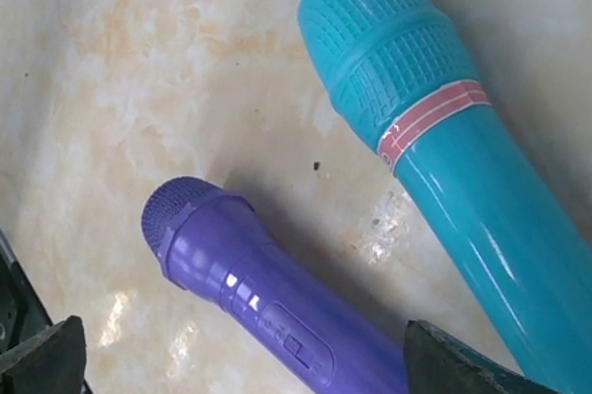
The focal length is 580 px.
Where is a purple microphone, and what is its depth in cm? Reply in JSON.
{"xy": [222, 258], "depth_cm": 23.3}
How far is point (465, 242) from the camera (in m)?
0.164
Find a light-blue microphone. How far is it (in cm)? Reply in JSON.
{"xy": [394, 68], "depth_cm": 17.1}
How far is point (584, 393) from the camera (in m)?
0.145
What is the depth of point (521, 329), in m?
0.156
